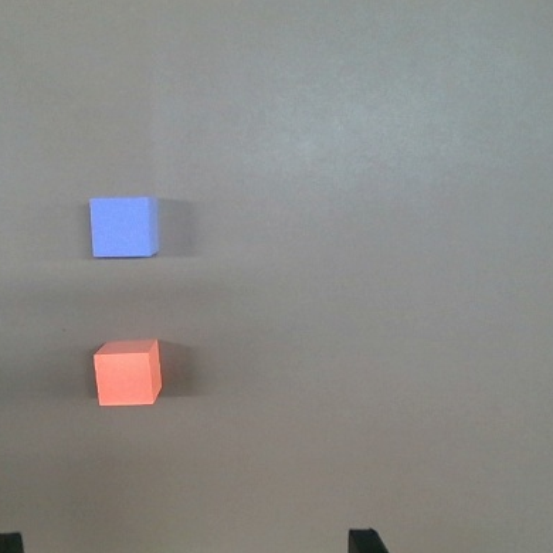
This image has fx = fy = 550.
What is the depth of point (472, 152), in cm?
58.4
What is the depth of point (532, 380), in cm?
64.4
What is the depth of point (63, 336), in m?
0.665
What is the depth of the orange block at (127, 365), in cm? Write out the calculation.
Real size ≈ 7.4 cm
Opposite edges: (126, 340), (129, 404)
Size in the image = √((129 − 126)² + (404 − 340)²) = 64 px
Depth = focal length × real size ÷ size in the image = 550 × 7.4 ÷ 64 = 63.6 cm
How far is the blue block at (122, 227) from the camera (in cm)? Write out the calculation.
Real size ≈ 6.9 cm
Opposite edges: (91, 227), (158, 227)
Size in the image = 158 − 91 = 67 px
Depth = focal length × real size ÷ size in the image = 550 × 6.9 ÷ 67 = 56.6 cm
